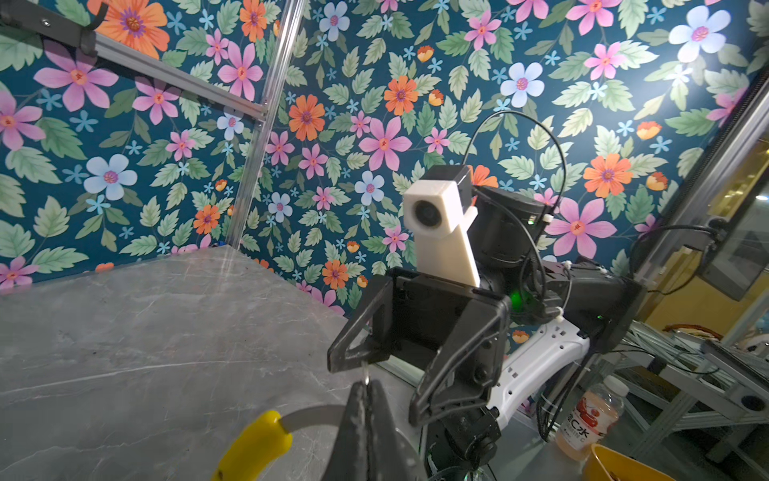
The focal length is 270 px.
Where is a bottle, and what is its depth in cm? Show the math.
Position in the image: (599, 409)
Opposite edges: (563, 452), (621, 382)
Size in pixels = sqrt((621 - 563)^2 + (452 - 382)^2) = 91 px
True size: about 19.9 cm
Depth = focal length * true size / size in pixels = 270 * 19.9 / 91 = 59.0 cm
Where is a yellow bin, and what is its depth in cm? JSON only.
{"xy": [607, 461], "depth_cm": 59.0}
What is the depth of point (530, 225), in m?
0.252
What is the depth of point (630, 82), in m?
0.555
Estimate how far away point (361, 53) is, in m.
0.713
